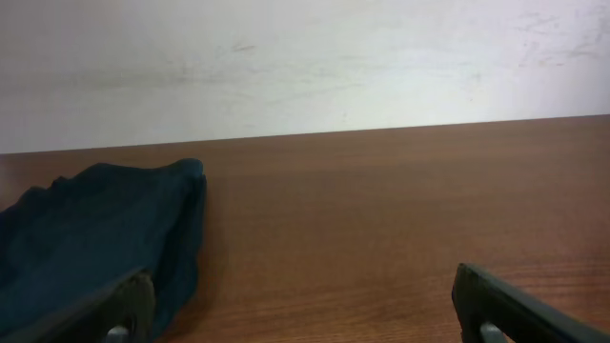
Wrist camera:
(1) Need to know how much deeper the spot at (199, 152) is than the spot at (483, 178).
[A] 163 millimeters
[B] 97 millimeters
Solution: B
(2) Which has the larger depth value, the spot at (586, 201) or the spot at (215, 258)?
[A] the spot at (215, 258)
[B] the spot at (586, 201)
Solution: B
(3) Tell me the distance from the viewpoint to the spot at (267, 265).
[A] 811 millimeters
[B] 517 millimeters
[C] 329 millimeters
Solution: C
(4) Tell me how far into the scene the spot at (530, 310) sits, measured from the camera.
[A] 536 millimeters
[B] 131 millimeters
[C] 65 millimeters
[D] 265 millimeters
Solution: C
